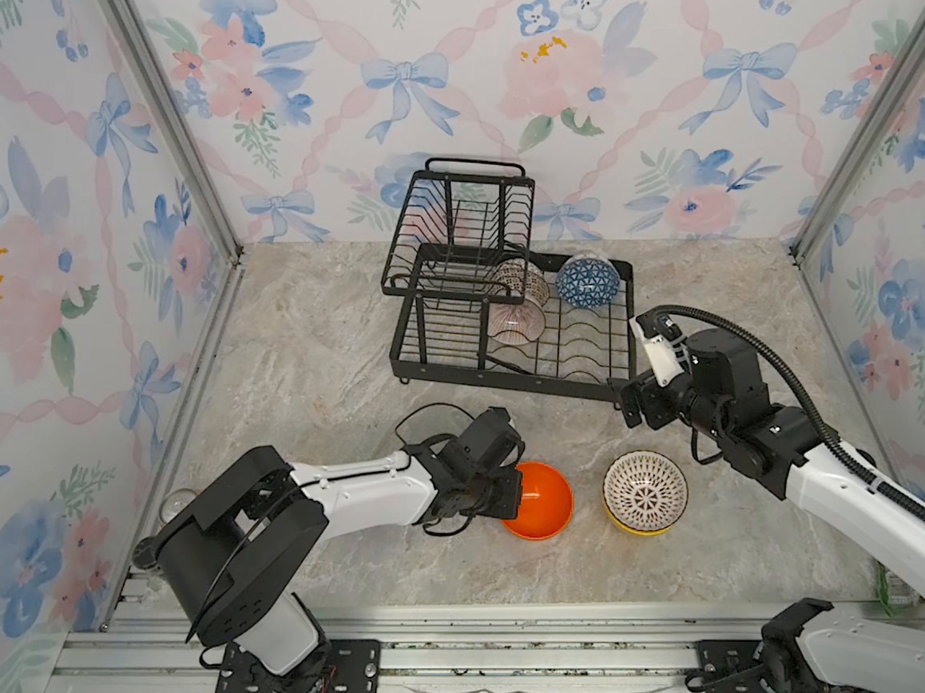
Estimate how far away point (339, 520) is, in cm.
51.5
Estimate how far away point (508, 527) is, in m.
0.823
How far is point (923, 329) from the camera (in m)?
0.937
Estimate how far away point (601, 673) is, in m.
0.764
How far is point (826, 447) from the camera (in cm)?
53.6
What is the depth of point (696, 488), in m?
0.912
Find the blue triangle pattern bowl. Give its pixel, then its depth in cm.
(585, 281), 113.3 cm
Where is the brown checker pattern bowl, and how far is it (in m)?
(536, 286), 1.112 m
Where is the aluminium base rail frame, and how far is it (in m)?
(623, 683), 0.750 m
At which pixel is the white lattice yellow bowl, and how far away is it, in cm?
(644, 492), 86.8 cm
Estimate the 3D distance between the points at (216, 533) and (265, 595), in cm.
6.2
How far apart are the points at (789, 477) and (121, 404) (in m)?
0.900
